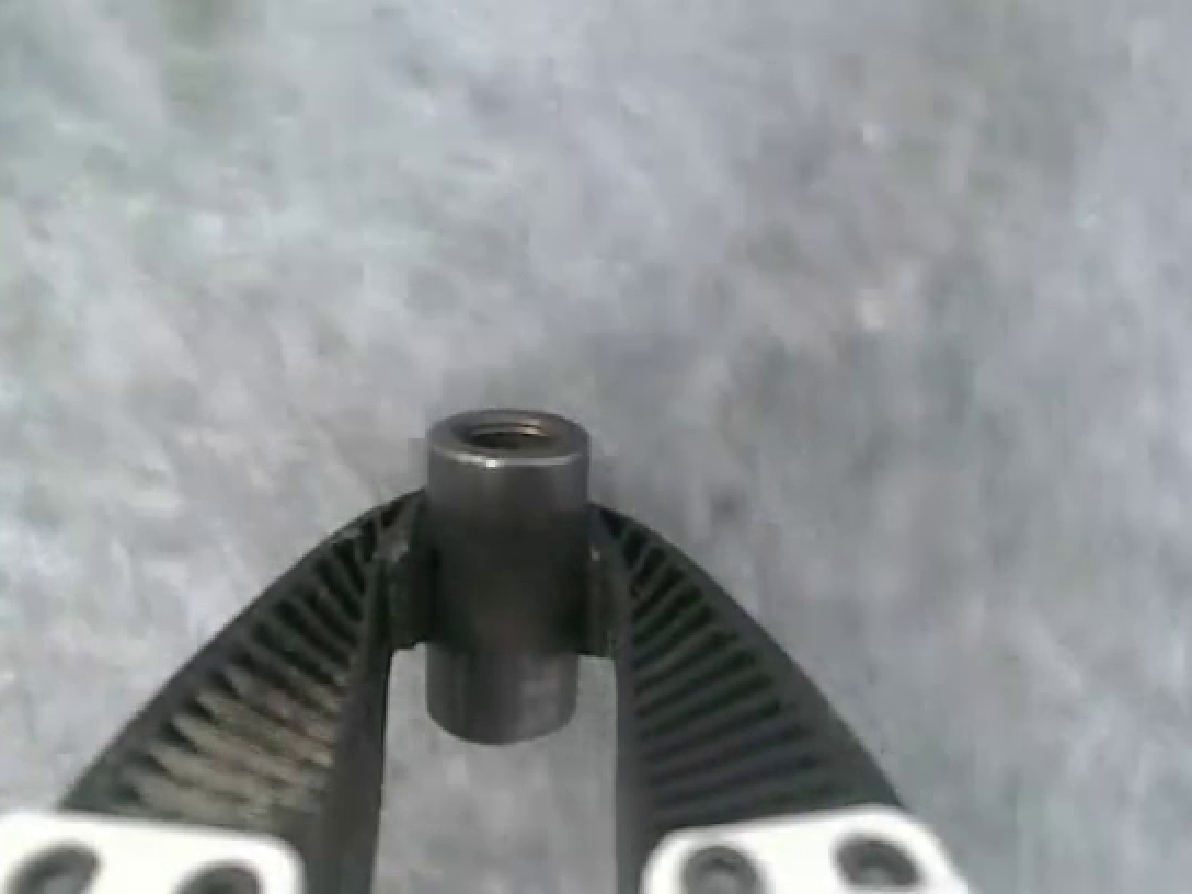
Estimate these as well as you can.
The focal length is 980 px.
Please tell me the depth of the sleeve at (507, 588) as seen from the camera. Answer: 11.2 cm
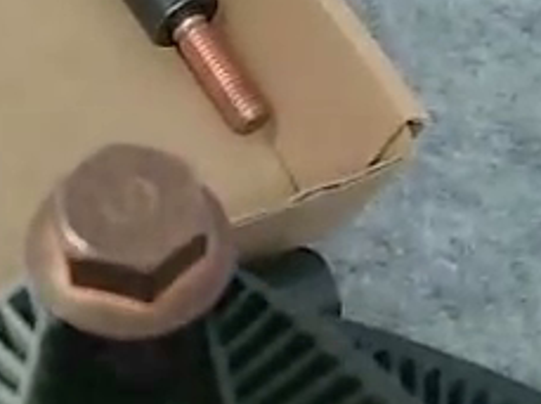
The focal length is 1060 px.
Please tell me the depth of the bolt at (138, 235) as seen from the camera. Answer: 11.0 cm
